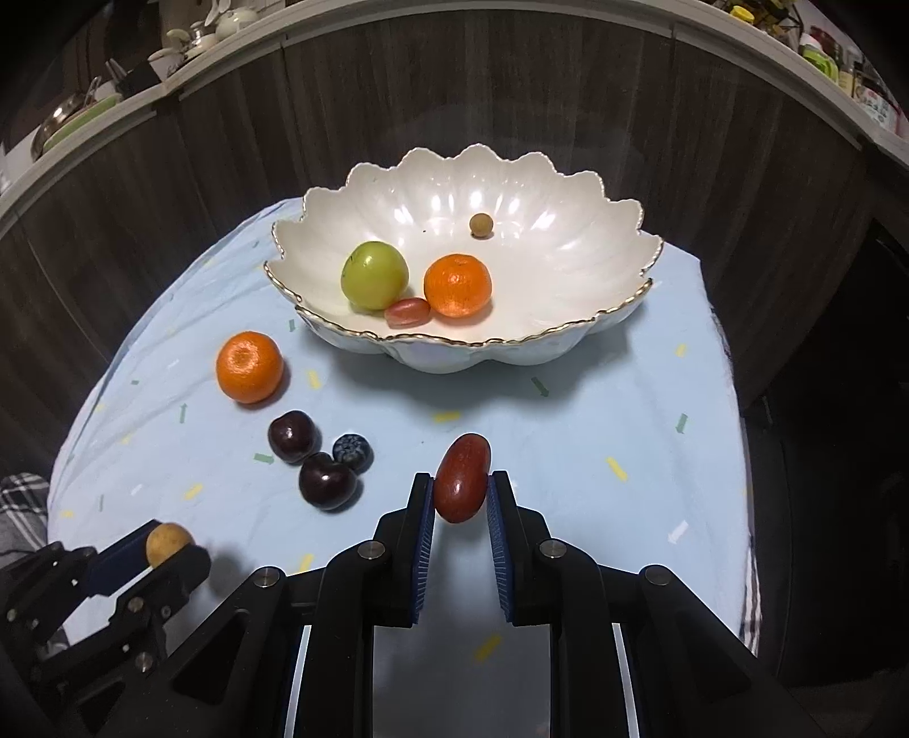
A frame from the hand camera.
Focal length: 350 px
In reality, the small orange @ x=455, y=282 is 1.7 in wide.
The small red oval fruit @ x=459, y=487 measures 0.7 in across.
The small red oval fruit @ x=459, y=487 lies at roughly 4.5 in from the camera.
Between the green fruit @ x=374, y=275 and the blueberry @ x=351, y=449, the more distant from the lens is the green fruit.
